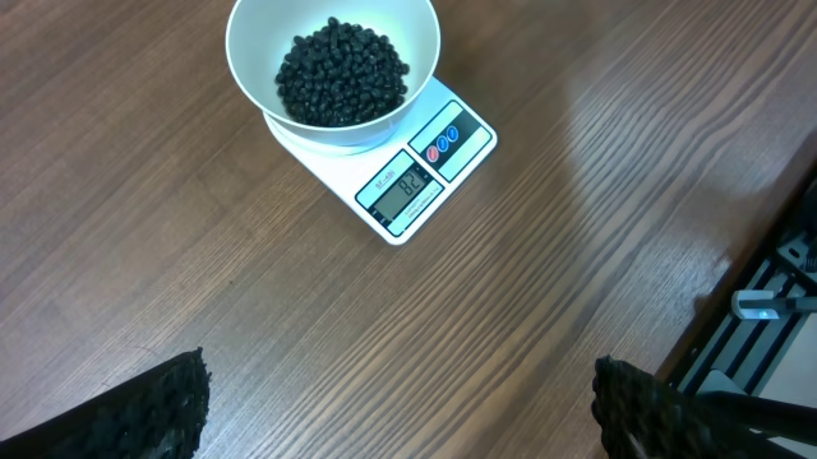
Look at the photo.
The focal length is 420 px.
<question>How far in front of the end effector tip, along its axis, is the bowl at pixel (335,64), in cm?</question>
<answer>32.9 cm</answer>
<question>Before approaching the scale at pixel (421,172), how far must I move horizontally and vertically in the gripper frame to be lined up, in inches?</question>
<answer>0.4 in right; 1.9 in down</answer>
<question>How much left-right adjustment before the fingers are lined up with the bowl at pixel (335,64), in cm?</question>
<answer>6.8 cm left</answer>
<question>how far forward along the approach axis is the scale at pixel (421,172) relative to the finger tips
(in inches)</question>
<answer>11.8 in</answer>
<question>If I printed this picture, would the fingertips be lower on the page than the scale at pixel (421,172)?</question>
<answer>yes</answer>
